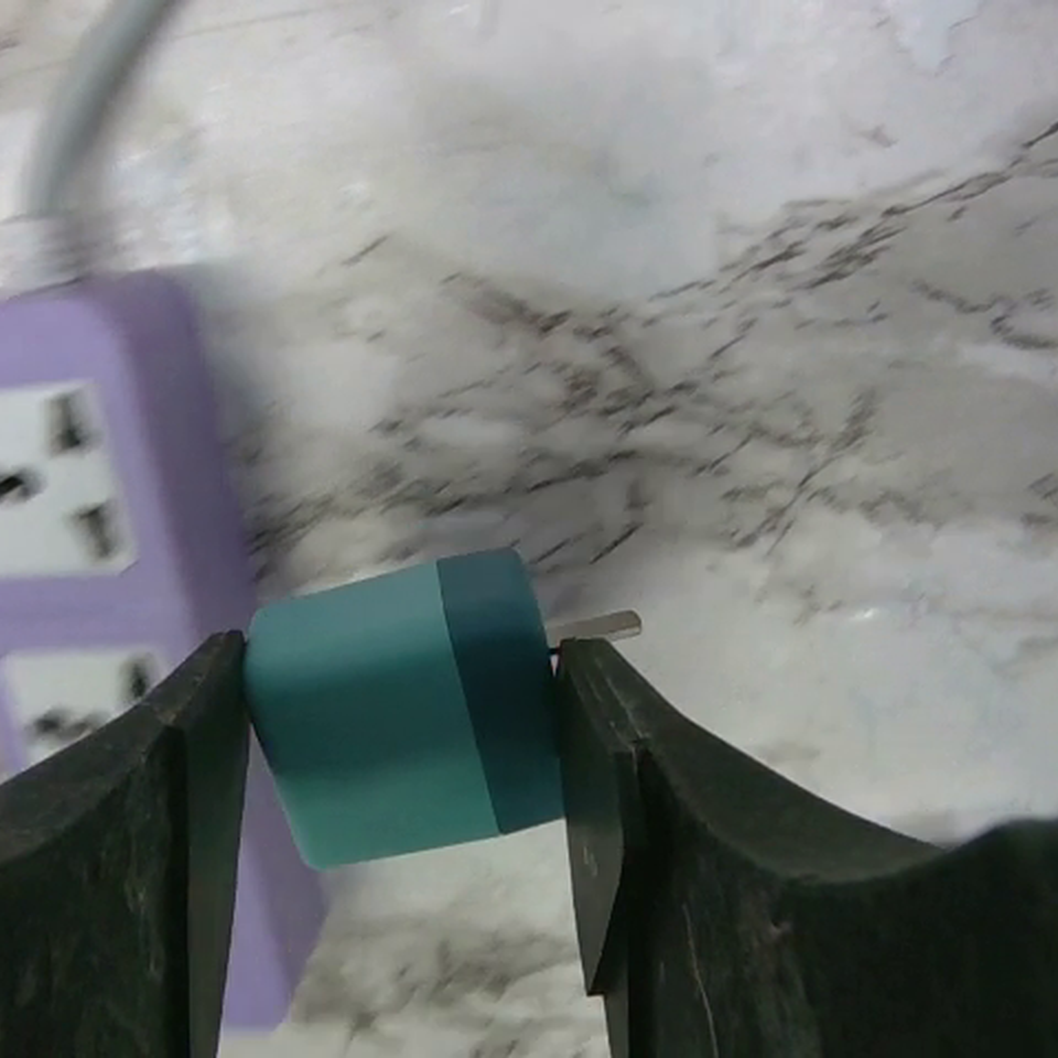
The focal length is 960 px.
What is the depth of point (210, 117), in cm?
16.7
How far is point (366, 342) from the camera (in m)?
0.178
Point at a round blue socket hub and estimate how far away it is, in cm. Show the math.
Pixel: (400, 671)
Edge pixels: (378, 578), (436, 848)
Size in pixels = √((436 − 378)² + (848 − 578)²) = 276 px
Real size ≈ 4.2 cm
Distance from the camera = focal length × real size / size in pixels = 960 × 4.2 / 276 = 14.6 cm
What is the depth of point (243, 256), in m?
0.175
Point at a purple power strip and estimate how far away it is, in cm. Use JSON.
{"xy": [42, 386], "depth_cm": 15.8}
